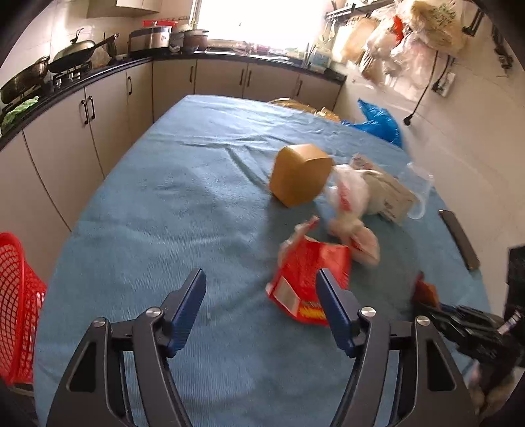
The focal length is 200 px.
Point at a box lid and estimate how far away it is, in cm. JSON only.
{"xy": [300, 176], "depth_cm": 18.9}
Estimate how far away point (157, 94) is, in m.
1.178
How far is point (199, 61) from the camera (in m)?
1.046
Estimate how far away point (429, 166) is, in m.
0.522
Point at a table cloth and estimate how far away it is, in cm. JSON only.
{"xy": [184, 204], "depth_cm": 19.3}
